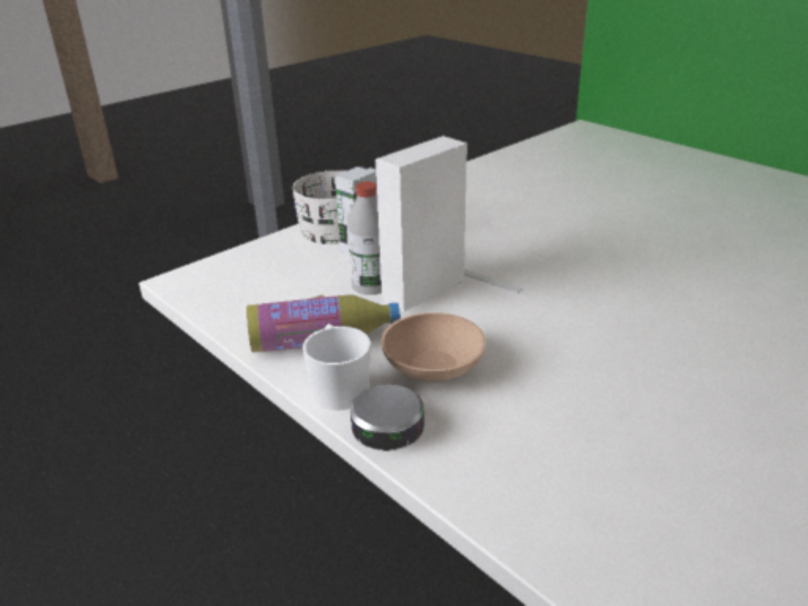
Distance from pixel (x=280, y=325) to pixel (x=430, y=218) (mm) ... 262
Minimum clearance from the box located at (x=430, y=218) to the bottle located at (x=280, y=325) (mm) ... 39
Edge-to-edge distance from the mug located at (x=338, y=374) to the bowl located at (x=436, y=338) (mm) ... 24
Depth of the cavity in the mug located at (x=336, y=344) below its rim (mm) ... 70
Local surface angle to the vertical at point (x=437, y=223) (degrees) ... 0
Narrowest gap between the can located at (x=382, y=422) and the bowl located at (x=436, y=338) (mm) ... 26
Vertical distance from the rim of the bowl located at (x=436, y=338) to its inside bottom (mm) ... 38
